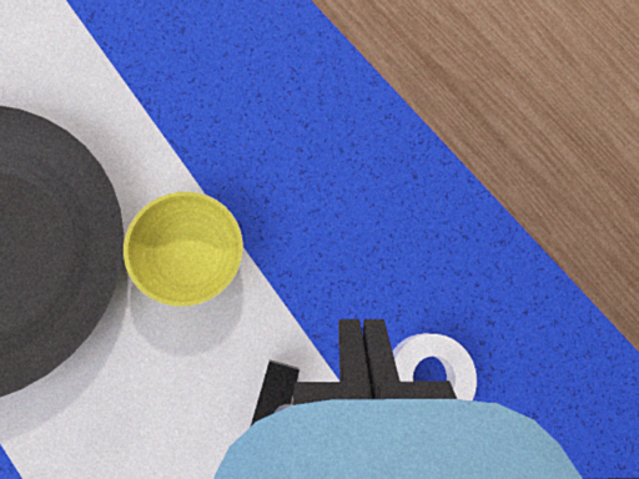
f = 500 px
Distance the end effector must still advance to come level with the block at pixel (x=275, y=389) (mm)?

roughly 162 mm

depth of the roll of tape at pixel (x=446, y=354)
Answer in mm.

roughly 362 mm

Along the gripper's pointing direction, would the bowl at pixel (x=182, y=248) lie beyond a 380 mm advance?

no

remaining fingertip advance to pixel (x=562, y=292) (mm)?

roughly 235 mm

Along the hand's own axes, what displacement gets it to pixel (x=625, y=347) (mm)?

right 229 mm, down 122 mm, forward 220 mm

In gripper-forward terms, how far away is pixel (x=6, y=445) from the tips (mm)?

roughly 148 mm

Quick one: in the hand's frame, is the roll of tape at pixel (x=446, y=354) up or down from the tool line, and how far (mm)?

down 111 mm

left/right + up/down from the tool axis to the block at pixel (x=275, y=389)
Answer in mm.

left 46 mm, down 125 mm

